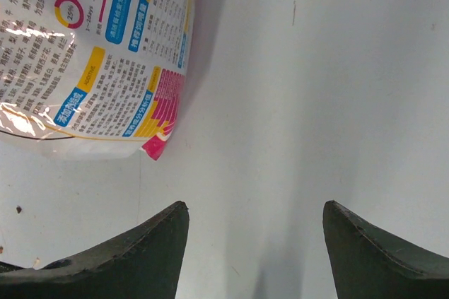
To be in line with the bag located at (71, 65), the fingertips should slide 12.0 centimeters to the left.
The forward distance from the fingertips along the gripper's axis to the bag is 9.7 centimeters.
